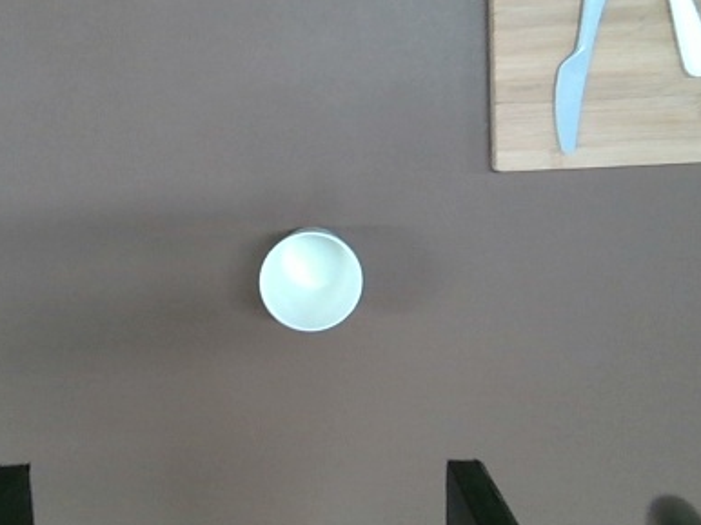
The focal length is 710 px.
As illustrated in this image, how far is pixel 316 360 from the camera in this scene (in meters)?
0.62

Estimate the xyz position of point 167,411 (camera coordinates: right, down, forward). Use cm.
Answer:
(-16.5, 13.4, 63.0)

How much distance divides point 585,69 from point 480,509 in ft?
1.65

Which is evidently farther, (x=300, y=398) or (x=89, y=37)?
(x=300, y=398)

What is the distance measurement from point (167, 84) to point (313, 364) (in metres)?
0.27

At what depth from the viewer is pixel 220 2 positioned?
1.819ft

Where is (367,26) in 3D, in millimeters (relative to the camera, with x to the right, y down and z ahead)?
(14, -192, 563)

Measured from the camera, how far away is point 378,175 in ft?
1.94

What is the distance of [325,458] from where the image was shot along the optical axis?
0.65 m

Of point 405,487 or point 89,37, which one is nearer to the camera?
point 89,37

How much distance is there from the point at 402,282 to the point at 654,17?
289 millimetres

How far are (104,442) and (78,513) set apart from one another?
0.08 m

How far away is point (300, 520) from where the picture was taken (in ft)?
2.16

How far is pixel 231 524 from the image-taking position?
65.6cm

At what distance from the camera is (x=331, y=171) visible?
0.59 metres

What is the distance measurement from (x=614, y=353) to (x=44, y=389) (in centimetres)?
50.4

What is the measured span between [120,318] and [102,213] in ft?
0.31

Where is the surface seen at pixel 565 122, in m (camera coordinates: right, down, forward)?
(0.171, -0.112, 0.572)

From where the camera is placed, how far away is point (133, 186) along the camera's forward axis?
0.58m

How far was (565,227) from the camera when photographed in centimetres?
60.5

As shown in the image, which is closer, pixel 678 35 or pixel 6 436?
pixel 678 35
